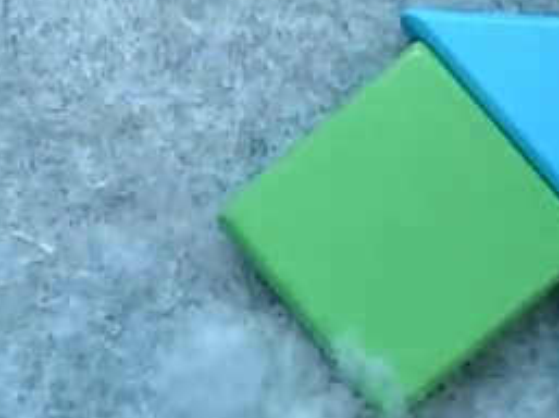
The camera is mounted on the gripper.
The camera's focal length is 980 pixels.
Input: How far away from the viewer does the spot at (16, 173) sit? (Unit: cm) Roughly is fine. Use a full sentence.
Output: Along the camera's viewing axis, the spot at (16, 173) is 14 centimeters out.
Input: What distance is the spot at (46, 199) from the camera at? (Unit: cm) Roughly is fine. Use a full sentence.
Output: The spot at (46, 199) sits 14 centimeters from the camera.
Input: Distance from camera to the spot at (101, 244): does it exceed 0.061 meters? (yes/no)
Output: yes
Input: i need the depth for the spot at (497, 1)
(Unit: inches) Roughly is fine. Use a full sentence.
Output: The distance from the camera to the spot at (497, 1) is 5 inches.
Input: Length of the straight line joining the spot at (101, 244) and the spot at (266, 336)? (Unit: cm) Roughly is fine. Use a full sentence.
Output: The real-world distance between the spot at (101, 244) and the spot at (266, 336) is approximately 3 centimeters.
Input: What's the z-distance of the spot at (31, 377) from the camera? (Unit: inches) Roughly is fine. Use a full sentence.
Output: The distance between the lens and the spot at (31, 377) is 5 inches.
